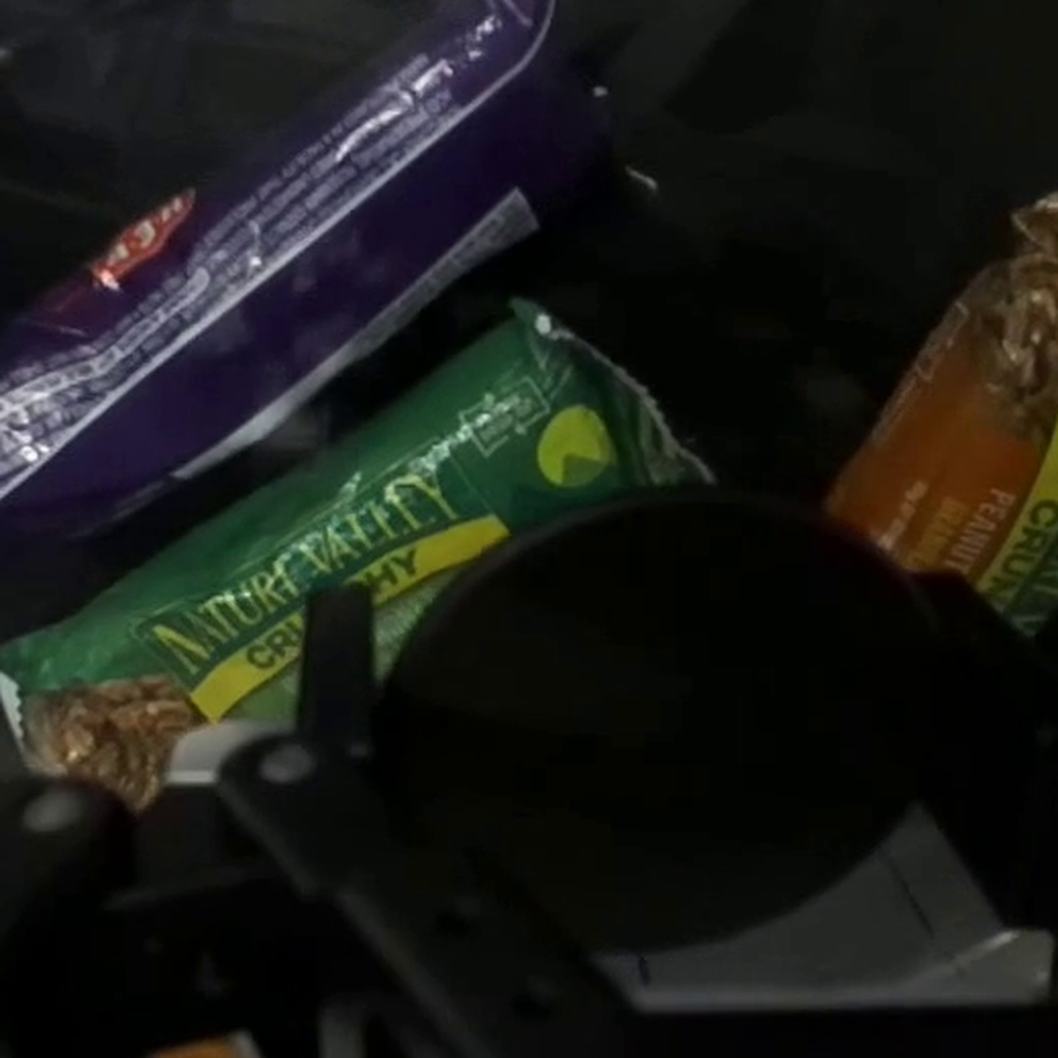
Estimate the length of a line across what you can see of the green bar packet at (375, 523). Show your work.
Actual size ~ 10.9 cm
Opposite edges: (91, 684), (631, 379)
Apparent size = sqrt((631 - 91)**2 + (684 - 379)**2) = 620 px
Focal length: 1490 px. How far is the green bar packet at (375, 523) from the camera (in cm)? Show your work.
Depth = focal length * actual size / apparent size = 1490 * 10.9 / 620 = 26.2 cm
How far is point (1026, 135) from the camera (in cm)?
24.3
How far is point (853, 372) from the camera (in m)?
0.264
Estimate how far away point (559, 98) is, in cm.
22.0
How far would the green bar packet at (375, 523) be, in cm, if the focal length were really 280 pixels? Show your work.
Depth = focal length * actual size / apparent size = 280 * 10.9 / 620 = 4.9 cm
